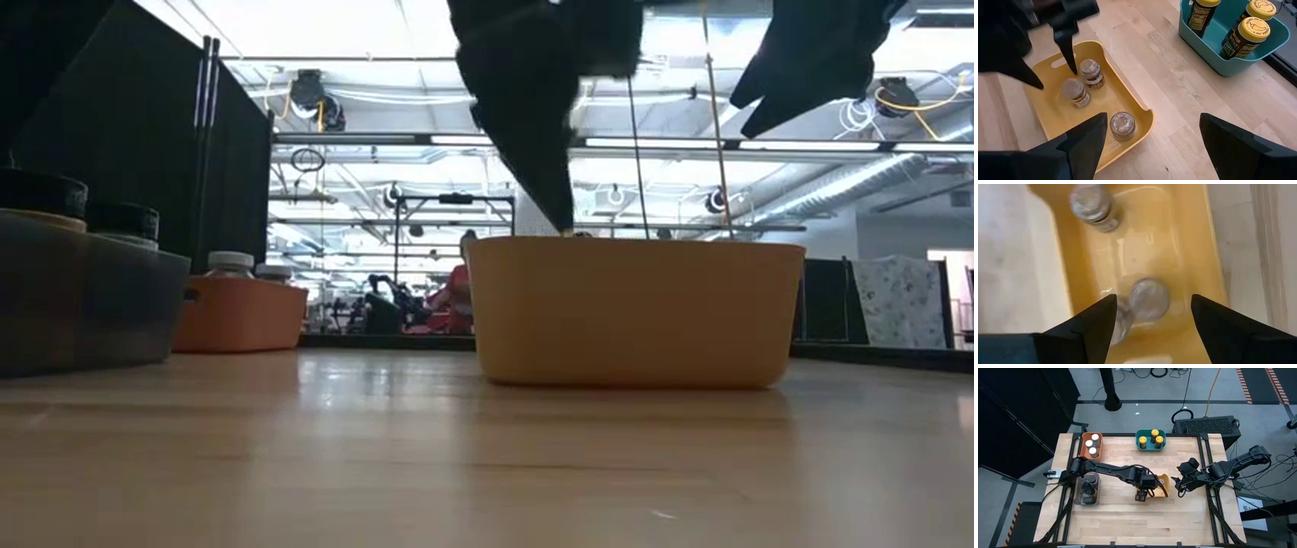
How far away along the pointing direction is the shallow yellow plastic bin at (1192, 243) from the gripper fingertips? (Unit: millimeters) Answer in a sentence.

Along the tool axis, the shallow yellow plastic bin at (1192, 243) sits beyond the tool tip by 76 millimeters.

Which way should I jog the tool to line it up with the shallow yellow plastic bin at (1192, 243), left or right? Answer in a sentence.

Measured against the claw, the shallow yellow plastic bin at (1192, 243) lies right.

